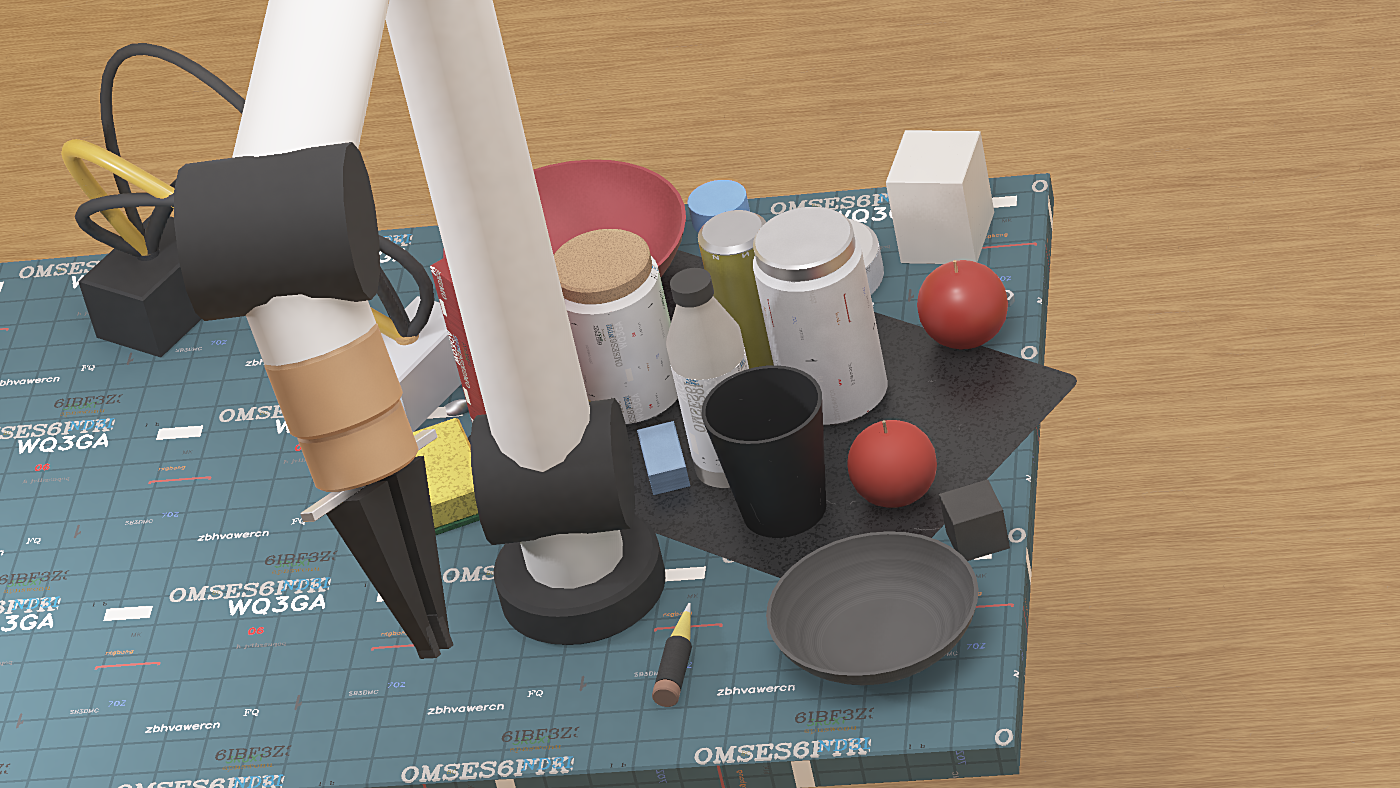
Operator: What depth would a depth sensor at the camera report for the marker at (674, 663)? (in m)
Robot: Roughly 3.23 metres.
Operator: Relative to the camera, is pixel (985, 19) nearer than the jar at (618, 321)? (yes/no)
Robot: no
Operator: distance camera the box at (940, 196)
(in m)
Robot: About 3.52 metres from the camera.
